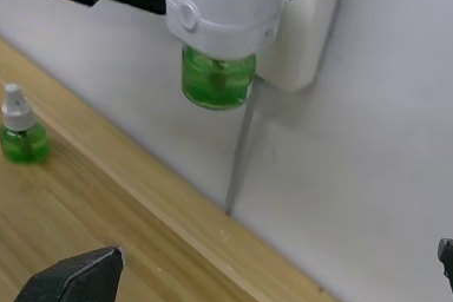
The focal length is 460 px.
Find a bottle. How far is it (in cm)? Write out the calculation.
Location: (23, 135)
Edges: (10, 83), (28, 162)
Size in pixels = √((28 - 10)² + (162 - 83)²) = 81 px
True size ≈ 7.7 cm
Distance = focal length · true size / size in pixels = 460 · 7.7 / 81 = 43.7 cm
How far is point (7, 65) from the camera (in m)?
0.569
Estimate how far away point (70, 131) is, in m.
0.510
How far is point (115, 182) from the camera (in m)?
0.470
